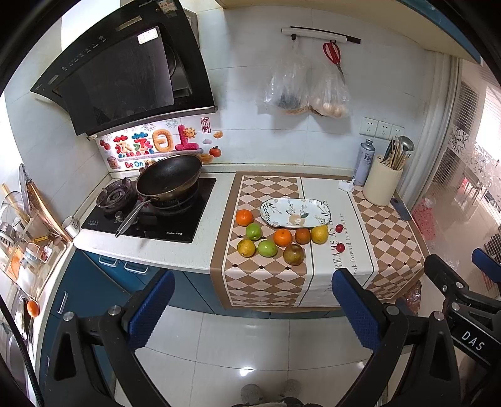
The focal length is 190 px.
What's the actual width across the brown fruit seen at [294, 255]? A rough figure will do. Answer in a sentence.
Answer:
The true width of the brown fruit seen at [294, 255] is 7cm.
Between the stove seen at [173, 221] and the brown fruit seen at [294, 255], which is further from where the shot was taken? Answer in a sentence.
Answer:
Between the brown fruit seen at [294, 255] and the stove seen at [173, 221], the object deeper in the scene is the stove.
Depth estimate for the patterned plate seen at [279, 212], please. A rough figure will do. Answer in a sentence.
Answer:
The z-distance from the camera to the patterned plate seen at [279, 212] is 75cm.
